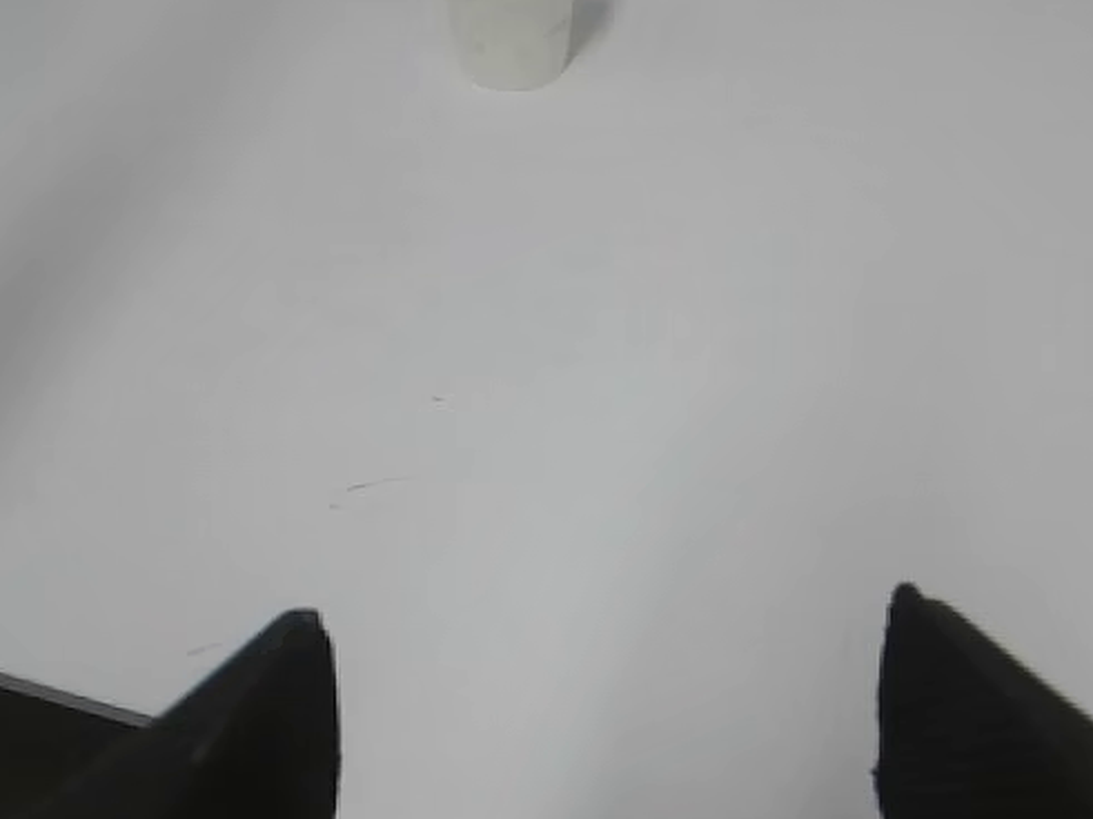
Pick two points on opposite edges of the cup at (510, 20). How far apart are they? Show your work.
Real span ≈ 5.6 cm
Edges: (450, 20), (573, 20)
Apparent span = 573 - 450 = 123 px
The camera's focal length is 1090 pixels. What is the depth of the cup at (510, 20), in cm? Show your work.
Depth = focal length · real span / apparent span = 1090 · 5.6 / 123 = 49.6 cm
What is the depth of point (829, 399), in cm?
41.7
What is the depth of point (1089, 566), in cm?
37.7
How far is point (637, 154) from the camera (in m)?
0.493
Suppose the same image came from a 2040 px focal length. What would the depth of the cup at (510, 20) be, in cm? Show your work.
Depth = focal length · real span / apparent span = 2040 · 5.6 / 123 = 92.9 cm
